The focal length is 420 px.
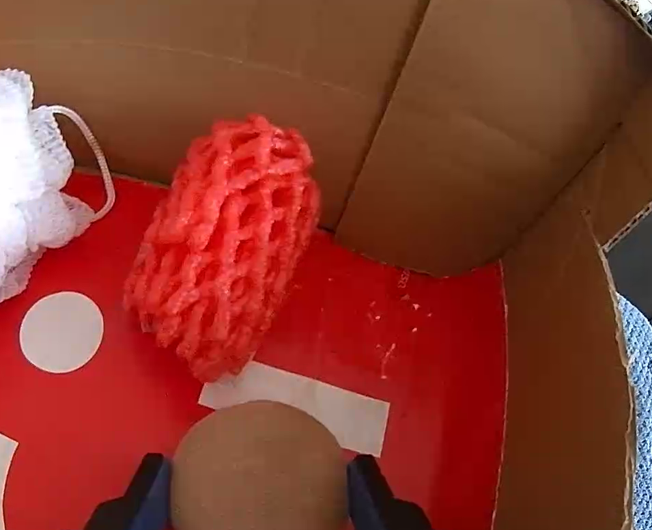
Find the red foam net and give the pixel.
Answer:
(227,247)

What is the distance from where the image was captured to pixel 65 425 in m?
0.106

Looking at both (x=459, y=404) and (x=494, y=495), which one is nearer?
(x=494, y=495)

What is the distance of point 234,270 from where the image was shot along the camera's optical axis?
0.108 m

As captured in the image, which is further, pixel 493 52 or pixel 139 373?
pixel 139 373

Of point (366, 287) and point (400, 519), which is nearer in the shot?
point (400, 519)

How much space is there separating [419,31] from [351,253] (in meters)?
0.096

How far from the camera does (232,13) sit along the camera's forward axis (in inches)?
4.30

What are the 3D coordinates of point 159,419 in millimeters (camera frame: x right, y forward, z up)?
(-52, 118, -48)

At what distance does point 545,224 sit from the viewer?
138 millimetres

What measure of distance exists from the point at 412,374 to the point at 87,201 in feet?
0.490

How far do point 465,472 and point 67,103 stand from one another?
20.2 centimetres

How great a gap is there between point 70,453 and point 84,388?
0.074ft

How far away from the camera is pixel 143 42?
4.64 inches

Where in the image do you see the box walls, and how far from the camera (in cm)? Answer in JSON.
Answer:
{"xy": [551, 377], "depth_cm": 10.9}

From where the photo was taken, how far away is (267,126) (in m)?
0.118

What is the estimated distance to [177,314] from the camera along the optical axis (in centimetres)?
10.2

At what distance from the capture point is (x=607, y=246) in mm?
106

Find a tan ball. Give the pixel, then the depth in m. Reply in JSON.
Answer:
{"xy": [261, 490], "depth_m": 0.102}

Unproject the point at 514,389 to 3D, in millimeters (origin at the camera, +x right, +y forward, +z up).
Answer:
(64, 125, -37)
